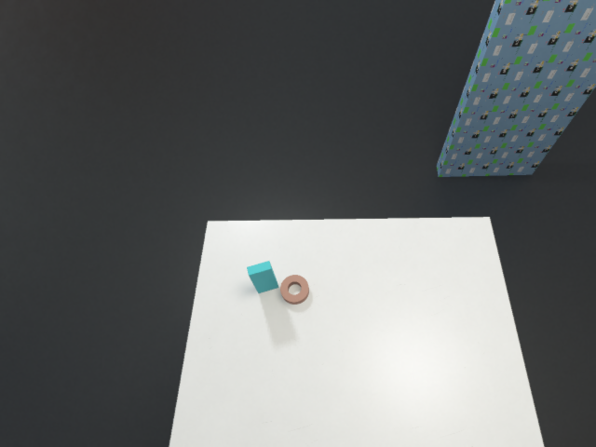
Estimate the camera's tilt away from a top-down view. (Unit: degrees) 30
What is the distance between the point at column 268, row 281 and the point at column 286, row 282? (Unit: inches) 2
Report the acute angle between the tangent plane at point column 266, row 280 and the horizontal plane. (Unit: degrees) 90
